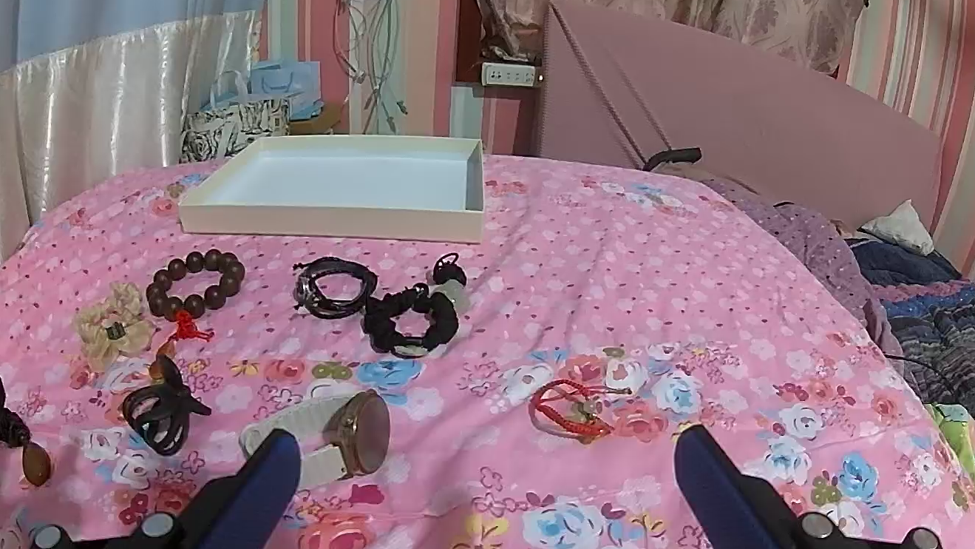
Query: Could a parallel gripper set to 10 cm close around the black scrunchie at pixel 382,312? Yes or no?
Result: Yes.
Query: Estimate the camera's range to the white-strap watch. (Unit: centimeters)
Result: 21.0 cm.
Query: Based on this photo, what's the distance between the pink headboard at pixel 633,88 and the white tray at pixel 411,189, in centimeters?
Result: 85.8 cm.
